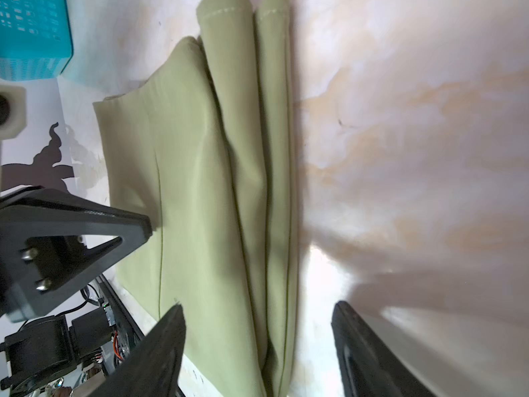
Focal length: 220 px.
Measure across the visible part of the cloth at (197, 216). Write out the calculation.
Real size ≈ 21.1 cm
Edge pixels: (190, 37), (204, 375)
Size in pixels = sqrt((204 - 190)^2 + (375 - 37)^2) = 338 px
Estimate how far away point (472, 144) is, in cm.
6.5
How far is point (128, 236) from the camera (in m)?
0.162
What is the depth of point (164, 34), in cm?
16.9
